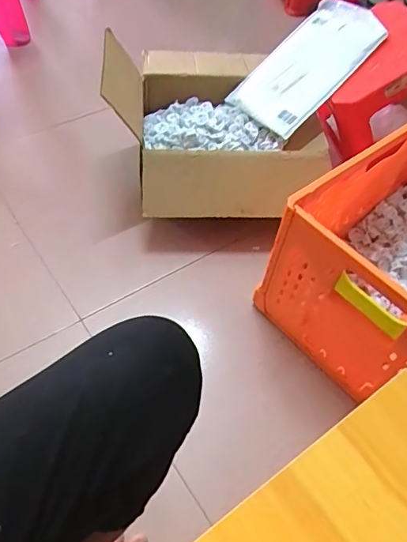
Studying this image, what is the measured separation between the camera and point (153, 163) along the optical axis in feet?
3.393

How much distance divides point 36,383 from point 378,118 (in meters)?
1.171

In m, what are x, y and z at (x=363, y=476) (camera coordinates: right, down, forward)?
(0.106, 0.135, 0.326)

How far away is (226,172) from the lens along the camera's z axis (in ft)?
3.270

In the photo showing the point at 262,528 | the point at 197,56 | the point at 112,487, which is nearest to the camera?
the point at 262,528

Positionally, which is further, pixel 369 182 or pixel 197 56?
pixel 197 56

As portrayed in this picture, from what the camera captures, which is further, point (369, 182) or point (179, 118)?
point (179, 118)

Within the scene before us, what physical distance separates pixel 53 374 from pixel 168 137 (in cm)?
74.6

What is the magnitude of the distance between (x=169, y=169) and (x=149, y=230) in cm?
15.4

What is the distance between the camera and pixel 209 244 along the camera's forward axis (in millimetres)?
1098

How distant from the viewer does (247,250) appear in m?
1.090

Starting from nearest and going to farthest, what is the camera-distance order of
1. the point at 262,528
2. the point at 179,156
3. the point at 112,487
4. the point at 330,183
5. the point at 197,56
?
the point at 262,528 → the point at 112,487 → the point at 330,183 → the point at 179,156 → the point at 197,56

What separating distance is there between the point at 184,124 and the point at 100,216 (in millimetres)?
490

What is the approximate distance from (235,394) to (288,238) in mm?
306

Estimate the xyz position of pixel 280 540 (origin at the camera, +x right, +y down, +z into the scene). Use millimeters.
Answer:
(46, 162, 295)

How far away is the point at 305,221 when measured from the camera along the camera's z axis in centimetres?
75.9

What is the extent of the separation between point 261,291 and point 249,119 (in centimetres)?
44.0

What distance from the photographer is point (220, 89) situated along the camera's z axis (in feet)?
3.939

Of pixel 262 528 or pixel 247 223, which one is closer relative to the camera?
pixel 262 528

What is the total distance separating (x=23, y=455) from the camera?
1.285 feet

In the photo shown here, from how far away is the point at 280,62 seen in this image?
3.715 feet

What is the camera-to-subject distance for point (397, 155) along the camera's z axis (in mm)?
974

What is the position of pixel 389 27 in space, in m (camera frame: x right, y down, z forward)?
(0.397, -0.522, 1.025)
